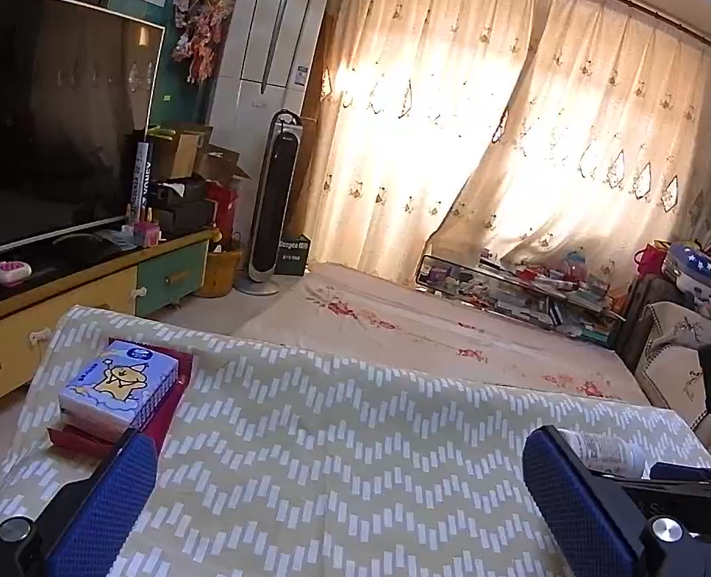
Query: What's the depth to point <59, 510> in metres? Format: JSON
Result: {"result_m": 0.06}
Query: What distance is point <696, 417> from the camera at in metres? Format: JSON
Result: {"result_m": 1.28}
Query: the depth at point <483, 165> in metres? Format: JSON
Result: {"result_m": 2.57}
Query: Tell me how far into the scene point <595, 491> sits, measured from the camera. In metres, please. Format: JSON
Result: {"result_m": 0.07}
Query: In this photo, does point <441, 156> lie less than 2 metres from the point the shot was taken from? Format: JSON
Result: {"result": false}
